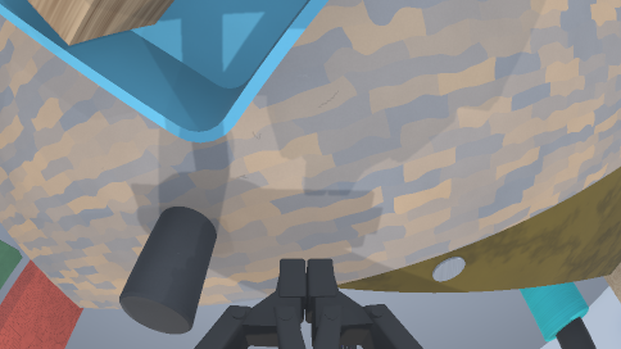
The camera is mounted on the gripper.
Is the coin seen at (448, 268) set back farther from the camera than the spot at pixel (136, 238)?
yes
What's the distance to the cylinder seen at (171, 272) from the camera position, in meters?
around 0.097 meters
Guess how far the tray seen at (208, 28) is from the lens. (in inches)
around 3.3 inches
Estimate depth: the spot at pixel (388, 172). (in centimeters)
around 12.3 centimeters
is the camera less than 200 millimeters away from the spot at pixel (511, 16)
yes
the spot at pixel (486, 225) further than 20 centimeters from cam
no
